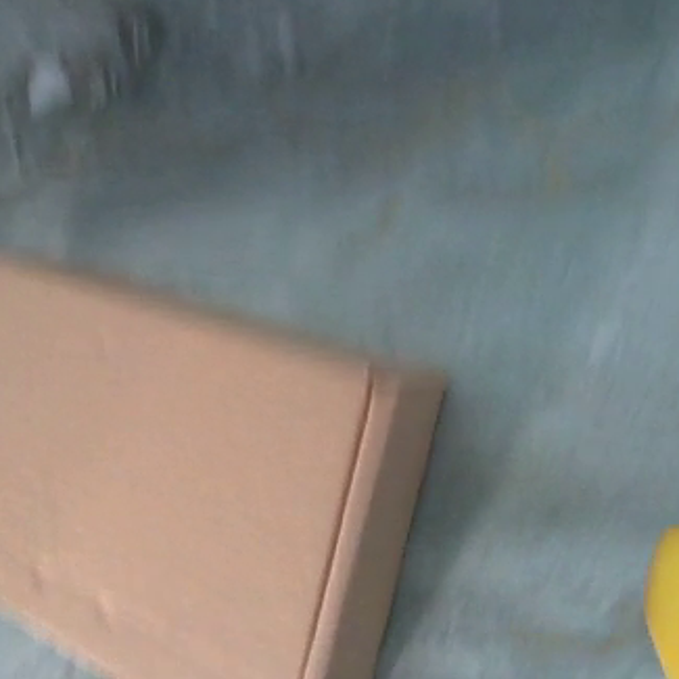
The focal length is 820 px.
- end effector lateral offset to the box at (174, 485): left 1.9 centimetres
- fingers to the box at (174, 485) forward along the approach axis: 10.2 centimetres
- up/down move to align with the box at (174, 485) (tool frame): down 7.4 centimetres
